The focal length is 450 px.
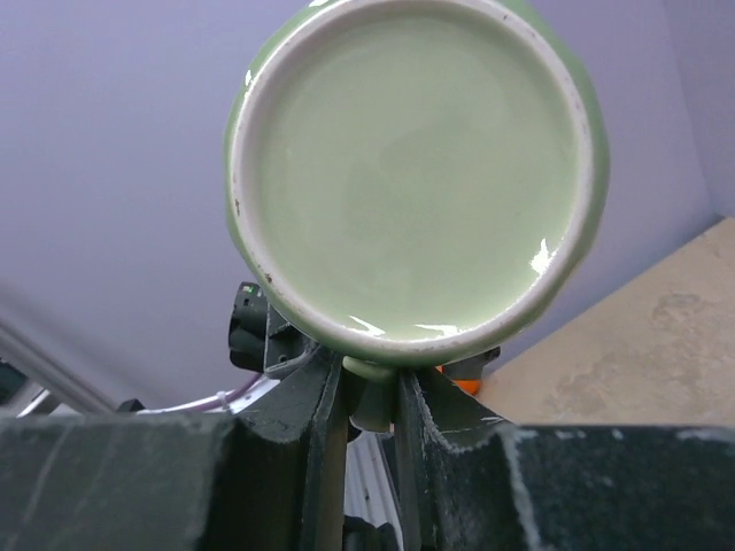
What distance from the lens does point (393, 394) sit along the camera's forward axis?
0.360 feet

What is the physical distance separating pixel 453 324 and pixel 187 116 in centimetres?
60.4

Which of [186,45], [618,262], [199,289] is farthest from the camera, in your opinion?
[618,262]

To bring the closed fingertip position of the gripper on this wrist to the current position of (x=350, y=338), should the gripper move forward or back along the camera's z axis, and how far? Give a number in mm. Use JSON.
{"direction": "back", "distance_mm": 57}

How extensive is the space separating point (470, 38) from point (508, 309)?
0.05 metres

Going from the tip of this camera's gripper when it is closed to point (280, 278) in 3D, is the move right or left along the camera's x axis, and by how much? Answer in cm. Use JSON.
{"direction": "left", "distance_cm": 1.8}

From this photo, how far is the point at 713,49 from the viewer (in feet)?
2.04

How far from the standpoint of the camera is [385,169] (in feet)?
0.29

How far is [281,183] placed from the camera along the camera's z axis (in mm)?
89

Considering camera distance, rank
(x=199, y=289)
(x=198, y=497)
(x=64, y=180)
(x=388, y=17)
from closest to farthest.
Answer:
(x=198, y=497) → (x=388, y=17) → (x=64, y=180) → (x=199, y=289)

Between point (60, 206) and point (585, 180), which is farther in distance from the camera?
point (60, 206)

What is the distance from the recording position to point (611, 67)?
0.67 metres

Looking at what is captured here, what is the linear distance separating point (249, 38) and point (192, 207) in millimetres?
236

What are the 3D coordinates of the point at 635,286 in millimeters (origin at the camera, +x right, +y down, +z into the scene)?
(452, 7, 782)

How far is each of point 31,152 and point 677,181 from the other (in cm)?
98.1

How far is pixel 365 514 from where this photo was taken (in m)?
0.74

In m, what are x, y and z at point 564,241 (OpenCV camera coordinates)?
(0.036, -0.008, 0.086)

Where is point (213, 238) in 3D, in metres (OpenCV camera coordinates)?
(-0.239, -0.065, 0.660)

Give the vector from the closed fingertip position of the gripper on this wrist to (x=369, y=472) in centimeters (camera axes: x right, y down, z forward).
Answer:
(-1.2, 32.2, 65.6)

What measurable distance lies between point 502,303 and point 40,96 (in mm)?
675

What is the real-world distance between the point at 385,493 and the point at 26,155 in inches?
28.20

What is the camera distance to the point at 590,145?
0.08 m

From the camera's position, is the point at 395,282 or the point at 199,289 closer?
the point at 395,282

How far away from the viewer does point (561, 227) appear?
0.09m

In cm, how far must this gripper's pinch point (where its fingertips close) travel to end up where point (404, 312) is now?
5.8

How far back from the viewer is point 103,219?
622 mm

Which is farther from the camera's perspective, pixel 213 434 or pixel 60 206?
pixel 60 206
